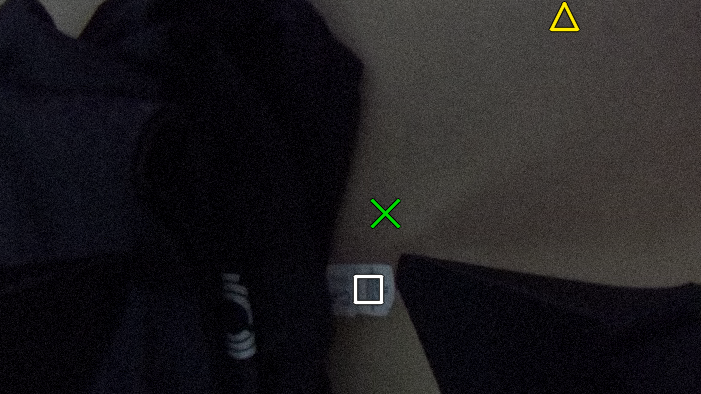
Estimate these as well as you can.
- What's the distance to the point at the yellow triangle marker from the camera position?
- The point at the yellow triangle marker appears at a camera distance of 11.8 cm.
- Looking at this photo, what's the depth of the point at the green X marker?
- Looking through the camera, the point at the green X marker is about 13.5 cm away.
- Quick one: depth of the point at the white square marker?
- The distance between the lens and the point at the white square marker is 13.7 cm.
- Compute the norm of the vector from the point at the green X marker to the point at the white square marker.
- A string stretched from the point at the green X marker to the point at the white square marker would measure 2.6 cm.
